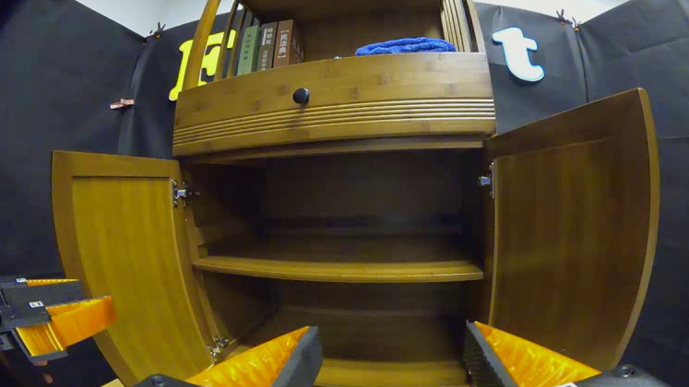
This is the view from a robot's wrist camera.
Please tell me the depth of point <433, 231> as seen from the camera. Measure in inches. 29.3
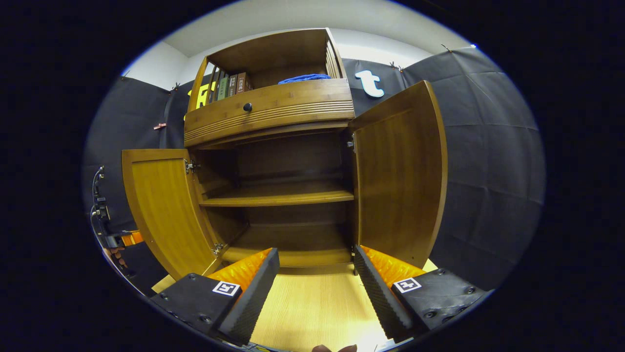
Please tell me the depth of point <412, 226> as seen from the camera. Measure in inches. 7.1
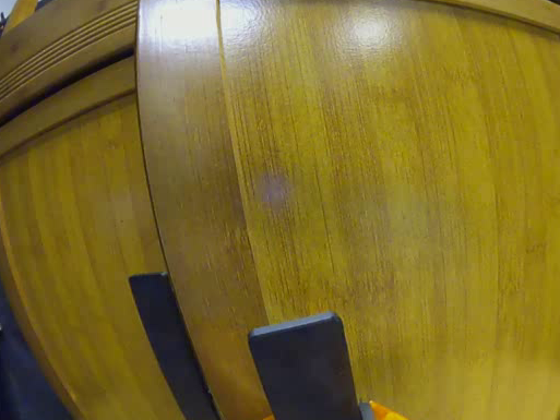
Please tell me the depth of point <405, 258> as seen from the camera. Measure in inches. 6.8
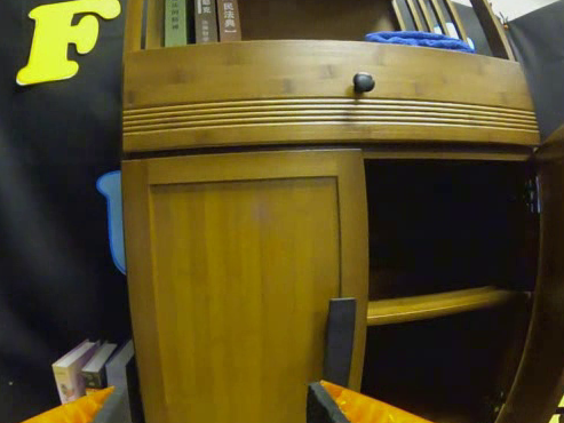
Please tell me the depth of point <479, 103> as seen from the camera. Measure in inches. 16.7
